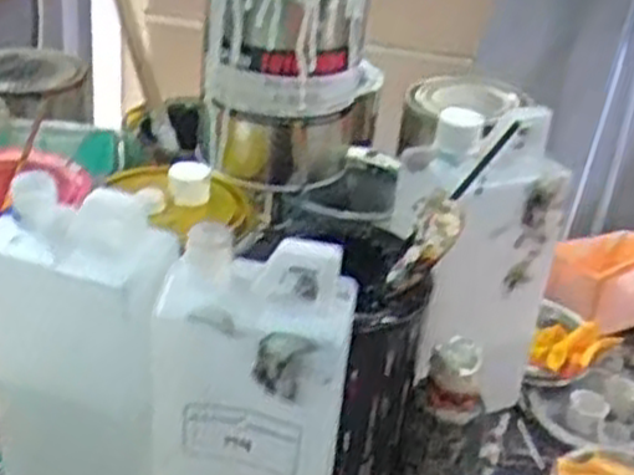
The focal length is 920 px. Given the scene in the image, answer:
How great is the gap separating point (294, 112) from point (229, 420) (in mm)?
217

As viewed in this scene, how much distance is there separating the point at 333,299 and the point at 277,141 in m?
0.183

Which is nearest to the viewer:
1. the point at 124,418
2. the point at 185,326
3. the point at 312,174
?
the point at 185,326

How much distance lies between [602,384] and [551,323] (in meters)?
0.069

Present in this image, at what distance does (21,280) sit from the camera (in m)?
0.474

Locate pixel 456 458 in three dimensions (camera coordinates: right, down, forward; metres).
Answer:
(0.084, 0.132, 0.564)

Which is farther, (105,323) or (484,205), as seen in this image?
(484,205)

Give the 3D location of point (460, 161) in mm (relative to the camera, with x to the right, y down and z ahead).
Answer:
(86, -46, 561)

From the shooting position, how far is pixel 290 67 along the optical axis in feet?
1.900

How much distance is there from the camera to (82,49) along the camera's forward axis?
2.202 metres

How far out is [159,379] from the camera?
0.466 m

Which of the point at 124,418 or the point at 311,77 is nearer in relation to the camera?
the point at 124,418

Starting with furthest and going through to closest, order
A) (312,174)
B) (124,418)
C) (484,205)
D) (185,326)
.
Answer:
(312,174) > (484,205) > (124,418) > (185,326)

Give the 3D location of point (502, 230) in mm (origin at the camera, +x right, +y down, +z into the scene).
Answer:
(115, -4, 577)

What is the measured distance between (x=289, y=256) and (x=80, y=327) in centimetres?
11.9

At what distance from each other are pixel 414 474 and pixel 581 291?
0.294 metres

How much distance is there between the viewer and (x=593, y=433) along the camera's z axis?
676 mm

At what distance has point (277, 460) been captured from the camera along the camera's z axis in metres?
0.476

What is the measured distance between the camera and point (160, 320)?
44.8 centimetres

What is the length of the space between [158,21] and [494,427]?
6.000 feet

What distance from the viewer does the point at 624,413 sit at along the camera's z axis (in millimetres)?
685

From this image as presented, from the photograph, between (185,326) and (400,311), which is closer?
(185,326)

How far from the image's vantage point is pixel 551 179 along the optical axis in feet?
1.877
